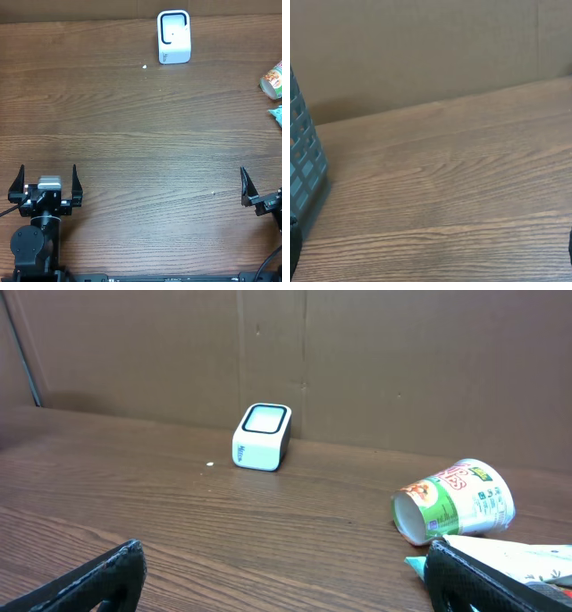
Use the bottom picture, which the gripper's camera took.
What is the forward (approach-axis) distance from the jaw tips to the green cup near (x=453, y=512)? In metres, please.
0.198 m
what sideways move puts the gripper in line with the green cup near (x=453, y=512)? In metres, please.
0.192 m to the right
